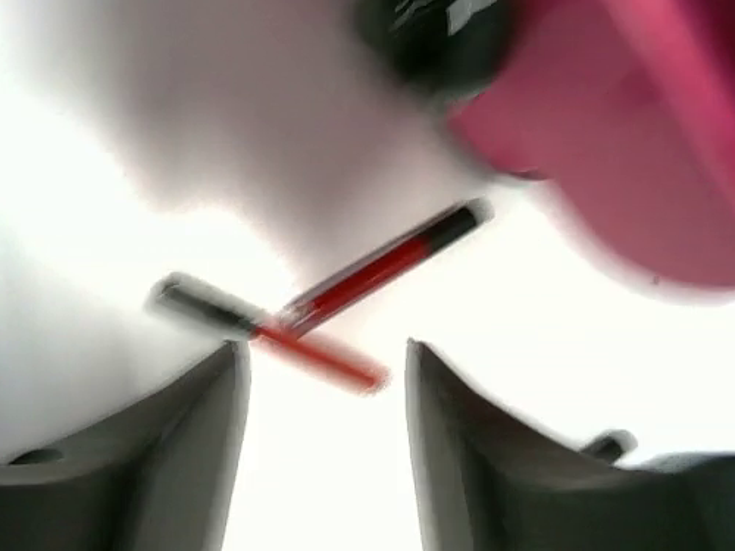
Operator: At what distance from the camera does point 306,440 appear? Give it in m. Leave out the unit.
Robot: 0.251
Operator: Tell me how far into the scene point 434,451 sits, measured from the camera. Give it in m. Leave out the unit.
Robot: 0.102
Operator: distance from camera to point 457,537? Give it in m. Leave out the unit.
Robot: 0.080
